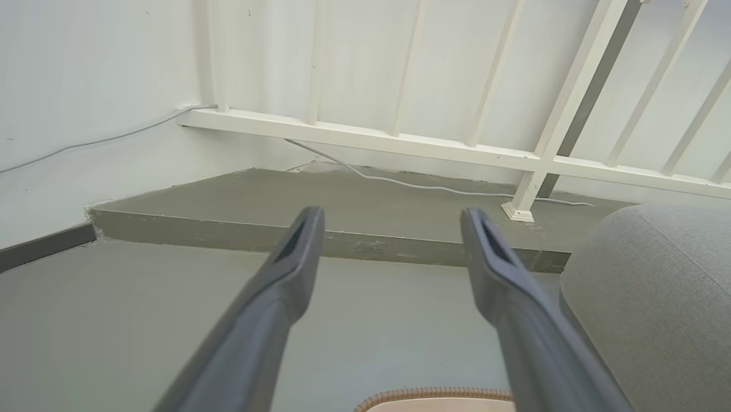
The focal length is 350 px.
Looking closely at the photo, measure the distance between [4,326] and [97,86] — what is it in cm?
41.6

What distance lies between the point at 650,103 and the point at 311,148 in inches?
32.39

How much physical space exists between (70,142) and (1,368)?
0.365m

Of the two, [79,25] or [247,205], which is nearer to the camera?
[79,25]

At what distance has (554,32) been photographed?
2.817ft

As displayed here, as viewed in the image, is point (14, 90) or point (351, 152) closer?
point (14, 90)

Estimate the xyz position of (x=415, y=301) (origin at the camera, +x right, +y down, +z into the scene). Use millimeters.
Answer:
(104, 200, 726)

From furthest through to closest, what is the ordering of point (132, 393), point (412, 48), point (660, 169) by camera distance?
1. point (660, 169)
2. point (412, 48)
3. point (132, 393)

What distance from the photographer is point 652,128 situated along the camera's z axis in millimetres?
879

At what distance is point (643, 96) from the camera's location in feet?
2.542

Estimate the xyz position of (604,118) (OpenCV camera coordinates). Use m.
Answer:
(0.695, -0.255, 0.963)

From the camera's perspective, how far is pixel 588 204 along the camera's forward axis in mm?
1060

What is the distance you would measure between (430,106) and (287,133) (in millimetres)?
426

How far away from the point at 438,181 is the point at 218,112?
62.0 cm

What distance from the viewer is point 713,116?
83.1cm

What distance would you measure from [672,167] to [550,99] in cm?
36.4

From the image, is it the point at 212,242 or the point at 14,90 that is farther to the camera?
the point at 212,242

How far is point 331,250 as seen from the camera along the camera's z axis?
77.7 cm

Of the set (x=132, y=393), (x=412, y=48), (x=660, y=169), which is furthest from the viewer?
(x=660, y=169)

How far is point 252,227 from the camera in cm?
73.6

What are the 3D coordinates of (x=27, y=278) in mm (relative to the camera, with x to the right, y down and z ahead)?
(-611, 131, 621)

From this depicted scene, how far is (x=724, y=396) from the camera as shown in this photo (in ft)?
1.179

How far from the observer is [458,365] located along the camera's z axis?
61.9 centimetres
